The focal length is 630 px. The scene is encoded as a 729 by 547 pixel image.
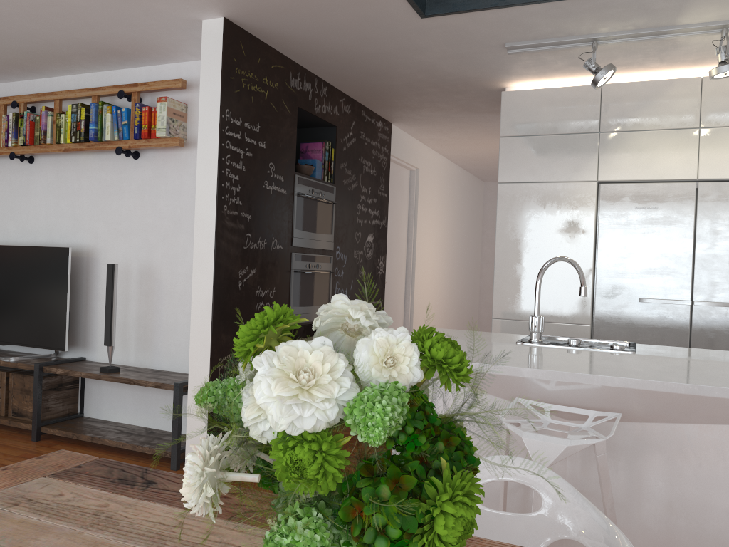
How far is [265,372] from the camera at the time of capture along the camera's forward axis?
0.63 metres

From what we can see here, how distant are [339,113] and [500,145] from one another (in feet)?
3.93

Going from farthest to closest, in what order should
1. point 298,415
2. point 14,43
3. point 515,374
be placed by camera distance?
point 14,43
point 515,374
point 298,415

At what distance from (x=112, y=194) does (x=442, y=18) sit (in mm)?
2533

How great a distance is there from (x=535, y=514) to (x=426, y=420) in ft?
3.87

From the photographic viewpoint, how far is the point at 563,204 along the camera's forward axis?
13.4 feet

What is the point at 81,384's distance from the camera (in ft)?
14.6

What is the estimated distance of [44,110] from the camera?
4.37 m

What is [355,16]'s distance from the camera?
10.7 ft

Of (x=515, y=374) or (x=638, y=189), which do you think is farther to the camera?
(x=638, y=189)

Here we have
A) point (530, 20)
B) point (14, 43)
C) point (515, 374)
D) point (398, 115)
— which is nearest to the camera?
point (515, 374)

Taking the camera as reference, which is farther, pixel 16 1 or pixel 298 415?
pixel 16 1

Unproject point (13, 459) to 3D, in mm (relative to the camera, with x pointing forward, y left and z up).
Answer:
(3717, 2064, -1096)

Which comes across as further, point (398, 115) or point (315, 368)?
point (398, 115)

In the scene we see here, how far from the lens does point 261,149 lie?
3.71 metres

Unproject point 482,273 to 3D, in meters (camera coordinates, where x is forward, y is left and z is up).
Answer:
(8.94, -1.67, 0.01)

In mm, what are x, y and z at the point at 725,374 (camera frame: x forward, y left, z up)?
(2244, -1282, -358)

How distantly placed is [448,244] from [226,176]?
435 centimetres

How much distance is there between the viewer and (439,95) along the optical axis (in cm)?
466

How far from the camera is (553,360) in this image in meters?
2.44

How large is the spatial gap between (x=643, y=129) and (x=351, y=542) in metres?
3.89

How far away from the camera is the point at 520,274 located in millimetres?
4198

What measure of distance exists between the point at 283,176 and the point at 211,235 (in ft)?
2.55
